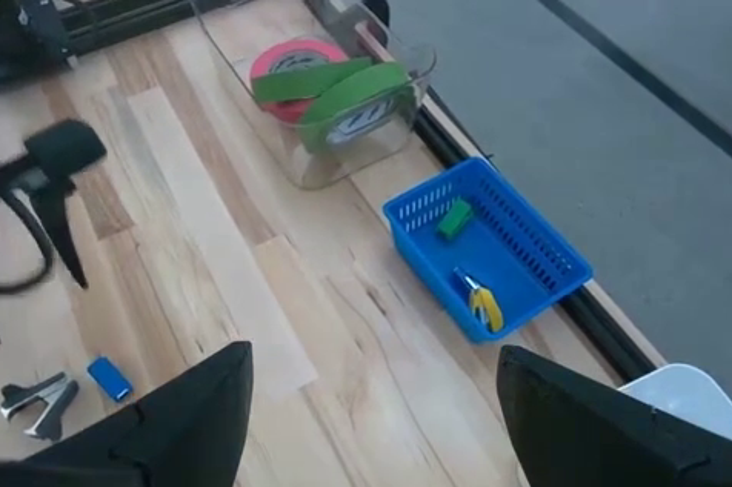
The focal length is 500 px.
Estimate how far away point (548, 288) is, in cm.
45.8
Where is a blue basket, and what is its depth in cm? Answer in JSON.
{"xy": [508, 248], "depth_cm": 47.9}
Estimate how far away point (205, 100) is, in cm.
59.5
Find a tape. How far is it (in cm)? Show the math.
Location: (337, 120)
Opposite edges: (300, 134), (407, 80)
Size in pixels = sqrt((407 - 300)^2 + (134 - 80)^2) = 120 px
True size: about 10.9 cm
Distance from the camera = focal length * true size / size in pixels = 500 * 10.9 / 120 = 45.4 cm
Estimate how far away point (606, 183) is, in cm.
160.2
